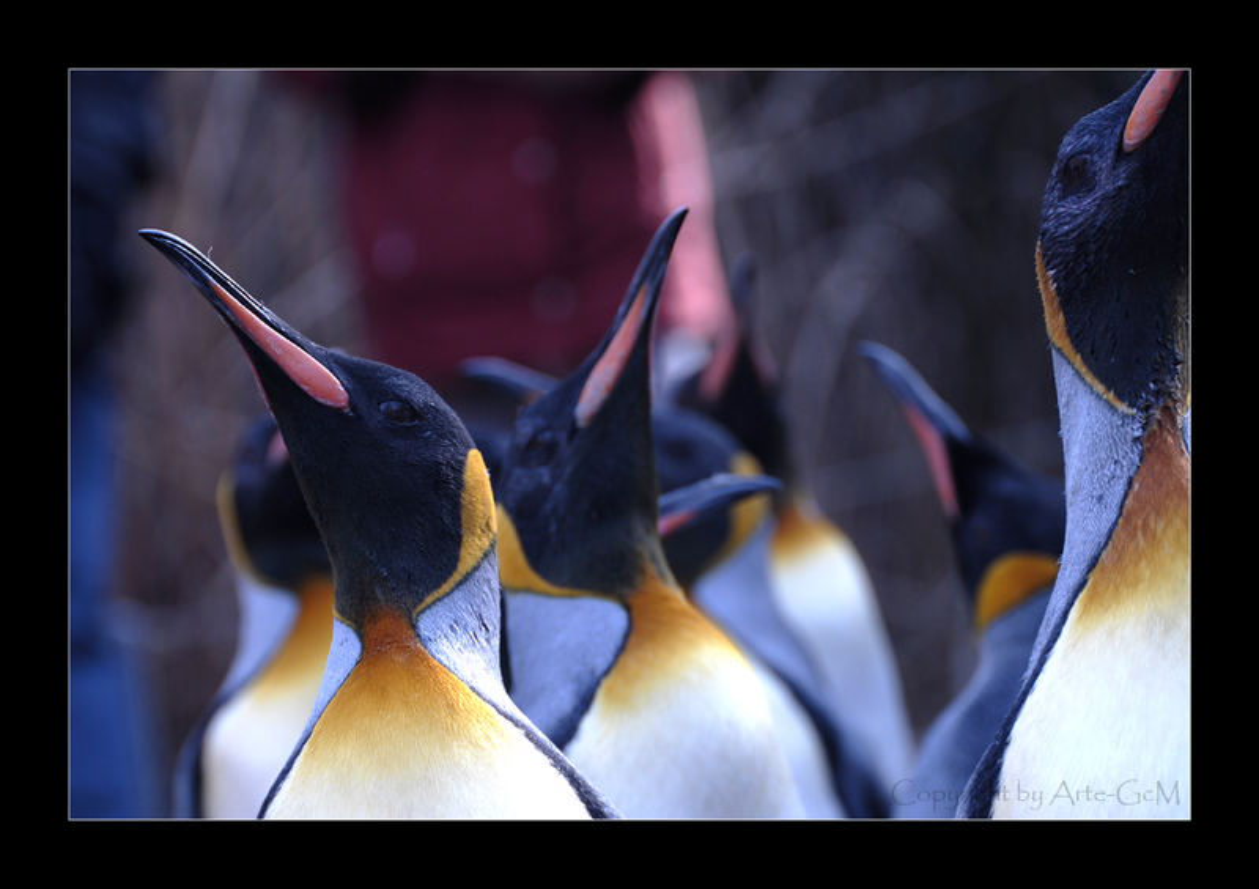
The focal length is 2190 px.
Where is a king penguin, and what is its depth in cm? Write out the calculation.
Location: (1116, 480)
Edge pixels: (1091, 814), (1141, 77)
Apparent size = √((1141 - 1091)² + (814 - 77)²) = 739 px
Real size ≈ 34.0 cm
Distance from the camera = focal length × real size / apparent size = 2190 × 34.0 / 739 = 100.8 cm
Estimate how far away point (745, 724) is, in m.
1.130
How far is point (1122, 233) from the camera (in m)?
1.002
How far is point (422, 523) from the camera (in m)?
1.024
